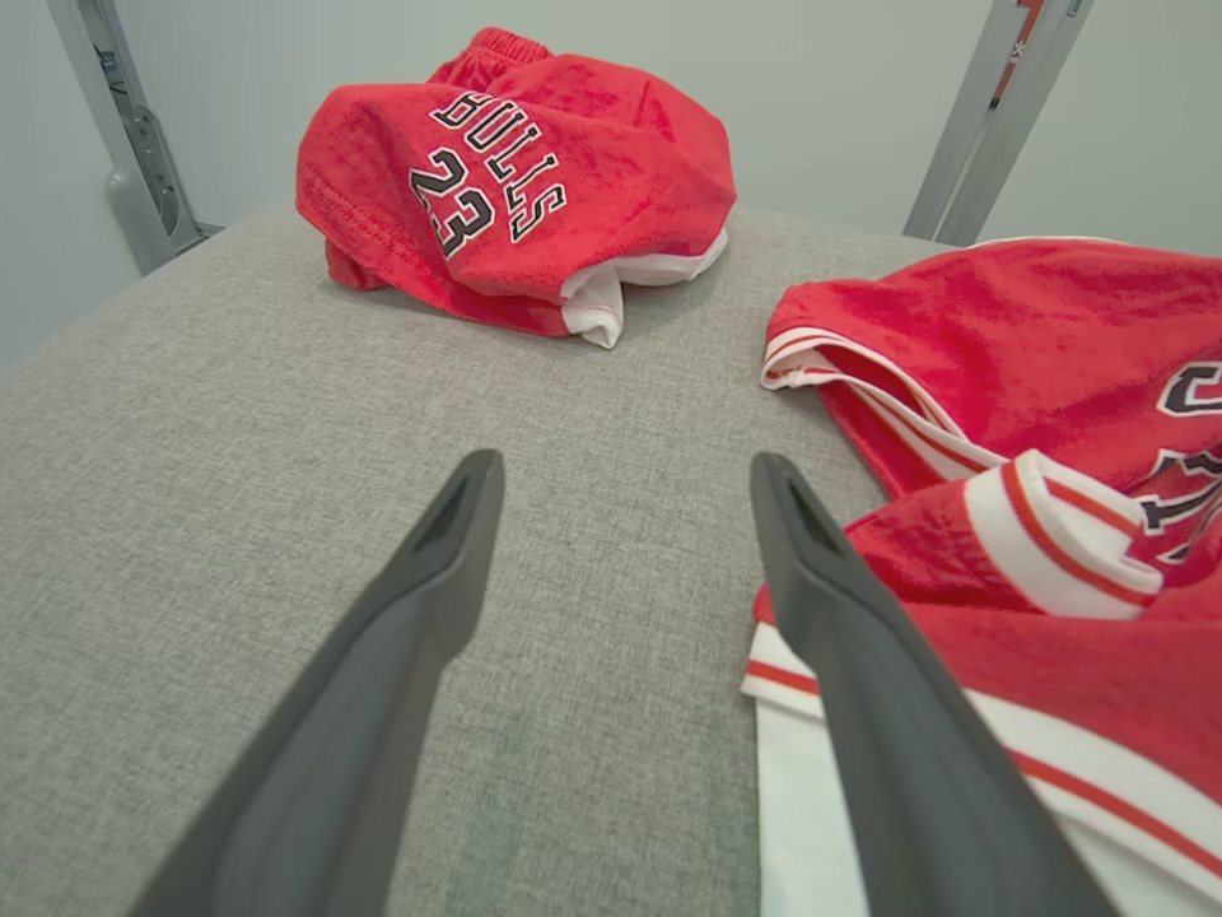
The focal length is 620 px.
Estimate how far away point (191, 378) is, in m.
0.233
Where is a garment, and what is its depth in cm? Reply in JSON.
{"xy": [514, 182], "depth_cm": 23.5}
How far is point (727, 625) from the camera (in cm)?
16.9
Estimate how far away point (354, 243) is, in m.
0.252
